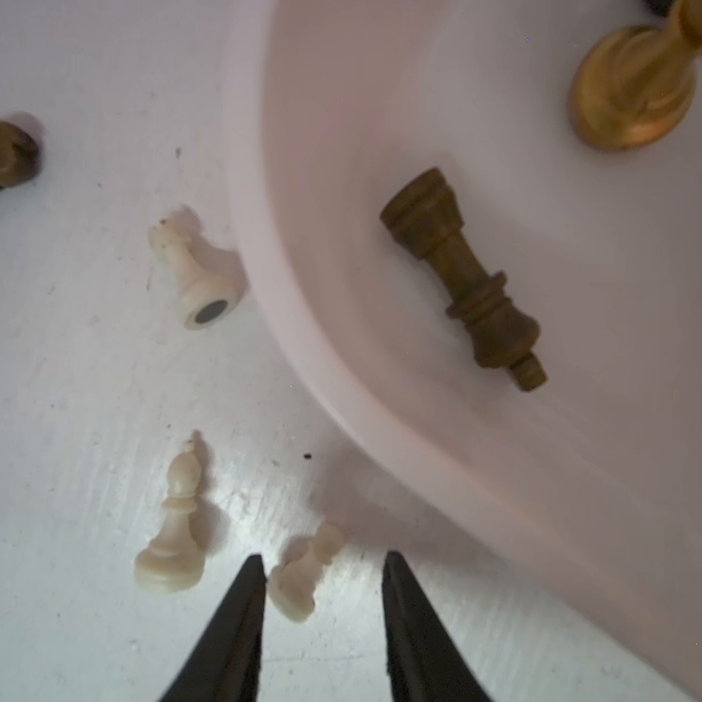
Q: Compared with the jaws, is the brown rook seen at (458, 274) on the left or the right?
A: right
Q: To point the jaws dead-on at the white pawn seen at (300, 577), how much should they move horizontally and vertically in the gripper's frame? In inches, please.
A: left by 0.4 in; down by 1.1 in
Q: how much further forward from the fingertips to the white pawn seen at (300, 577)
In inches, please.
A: ~0.7 in
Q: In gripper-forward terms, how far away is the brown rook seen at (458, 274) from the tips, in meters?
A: ~0.033 m
